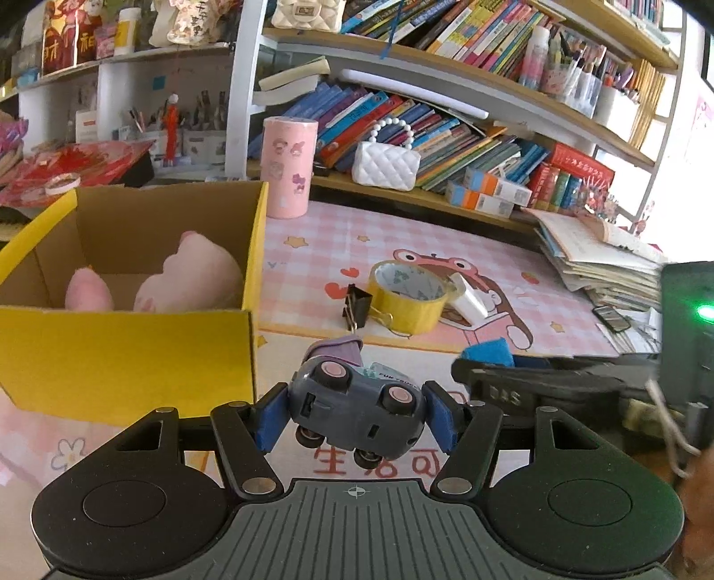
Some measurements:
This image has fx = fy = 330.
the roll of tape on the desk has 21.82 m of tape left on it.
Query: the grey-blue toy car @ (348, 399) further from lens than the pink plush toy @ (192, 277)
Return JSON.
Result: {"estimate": false}
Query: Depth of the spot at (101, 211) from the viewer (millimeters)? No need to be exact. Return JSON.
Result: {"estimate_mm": 282}
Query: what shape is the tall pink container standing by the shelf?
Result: a cylinder
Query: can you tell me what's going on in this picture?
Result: a black gripper is holding an upside-down toy car over a cluttered desk with a pink checked cover, an open box and shelves full of books.
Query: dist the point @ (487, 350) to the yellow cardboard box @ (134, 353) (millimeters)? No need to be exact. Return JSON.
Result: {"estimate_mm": 241}
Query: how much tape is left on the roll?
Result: 21.82 m
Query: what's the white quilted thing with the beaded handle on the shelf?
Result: a small handbag
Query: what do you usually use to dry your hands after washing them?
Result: a towel
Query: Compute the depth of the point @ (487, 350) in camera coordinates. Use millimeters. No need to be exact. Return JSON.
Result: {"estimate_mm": 242}
